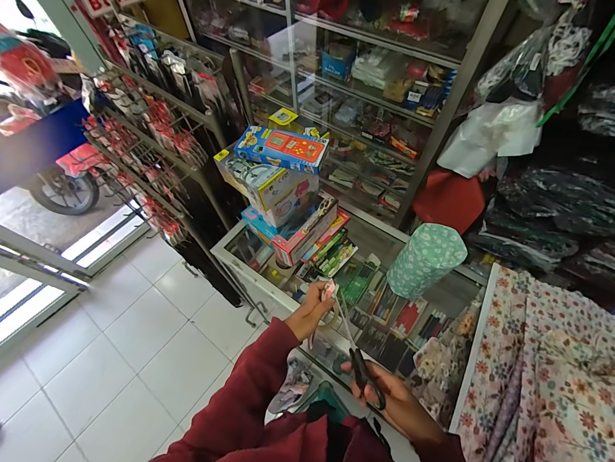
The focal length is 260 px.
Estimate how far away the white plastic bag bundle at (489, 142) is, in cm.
94.6
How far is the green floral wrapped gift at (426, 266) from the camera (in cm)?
62.7
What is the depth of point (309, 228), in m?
0.656
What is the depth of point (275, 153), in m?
0.521
